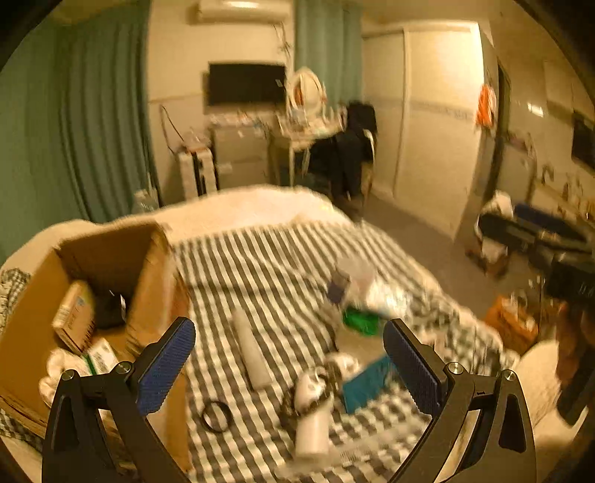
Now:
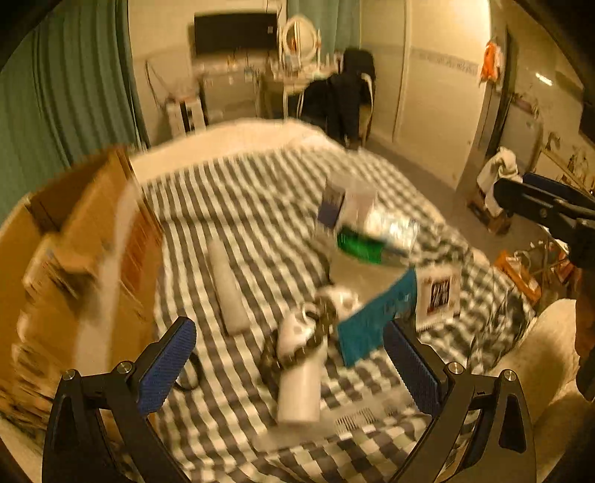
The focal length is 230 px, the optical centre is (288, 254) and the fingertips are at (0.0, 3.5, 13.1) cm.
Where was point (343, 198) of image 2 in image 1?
[348, 281]
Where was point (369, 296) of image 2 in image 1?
[367, 360]
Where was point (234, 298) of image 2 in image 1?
[257, 360]
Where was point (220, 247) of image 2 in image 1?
[242, 315]
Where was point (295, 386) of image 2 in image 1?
[309, 428]
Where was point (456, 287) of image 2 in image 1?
[440, 347]
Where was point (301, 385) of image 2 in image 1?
[314, 427]
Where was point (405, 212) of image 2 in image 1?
[400, 283]
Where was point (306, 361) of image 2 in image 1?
[317, 410]
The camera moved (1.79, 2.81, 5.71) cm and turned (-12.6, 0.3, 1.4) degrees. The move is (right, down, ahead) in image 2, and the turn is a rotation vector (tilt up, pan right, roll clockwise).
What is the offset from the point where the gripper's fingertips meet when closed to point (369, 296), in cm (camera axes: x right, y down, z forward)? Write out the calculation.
Same point in image 1: (367, 360)
Lens distortion: too large to triangulate
Depth by eye: about 19.2 cm
Right of the camera: about 7.2 cm
Down from the camera: about 3.7 cm
From the fingertips = (right, down, depth) - fingertips = (7.2, 3.7, 19.2) - (0.0, 3.5, 13.1) = (7.2, 0.2, 6.1) cm
Would the fingertips close on that exact spot? no
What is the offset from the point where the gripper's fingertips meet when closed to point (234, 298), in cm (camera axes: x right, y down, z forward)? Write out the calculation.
Same point in image 1: (257, 360)
Lens distortion: small
Without the rotation = (257, 360) rotated by (12.6, -0.3, -1.4) degrees = (260, 304)
Shift in x = 260 - 234 = 26 px
Pixels from centre = 260 - 288 = -28 px
Depth = (focal length * move right - pixels from centre * move ahead) / shift = (230 * 1.79 - (-28) * 5.71) / 26 = (411.7 - (-159.88)) / 26 = 571.58 / 26 = 22.0 cm
Right of the camera: about -5.3 cm
Down from the camera: about 4.3 cm
From the fingertips = (right, down, depth) - fingertips = (-5.3, 4.3, 22.0) - (0.0, 3.5, 13.1) = (-5.3, 0.8, 8.9) cm
Would the fingertips close on that exact spot? no
